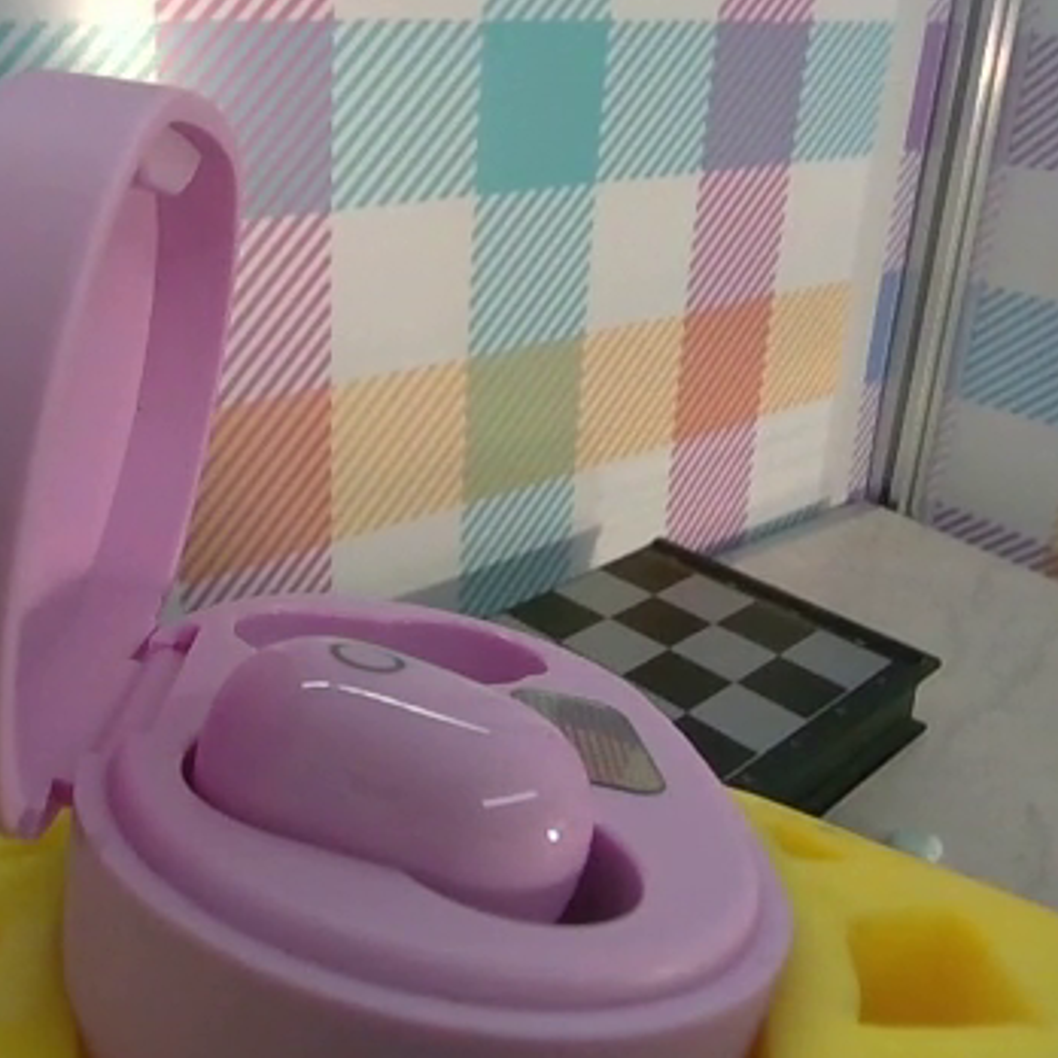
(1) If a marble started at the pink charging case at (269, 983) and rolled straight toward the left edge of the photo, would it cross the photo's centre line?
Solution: no
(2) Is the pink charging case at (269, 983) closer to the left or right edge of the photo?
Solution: left
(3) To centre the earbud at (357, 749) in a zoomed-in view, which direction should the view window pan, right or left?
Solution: left
